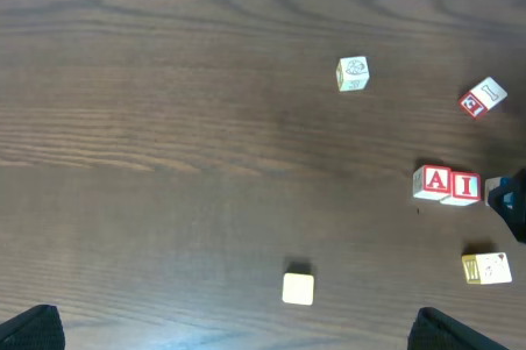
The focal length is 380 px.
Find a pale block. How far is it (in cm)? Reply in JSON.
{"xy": [297, 283], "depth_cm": 39.3}
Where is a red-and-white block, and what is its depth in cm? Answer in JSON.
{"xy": [432, 176], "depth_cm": 40.7}
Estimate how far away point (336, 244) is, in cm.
43.0
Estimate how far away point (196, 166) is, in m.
0.46
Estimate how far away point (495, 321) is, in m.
0.40
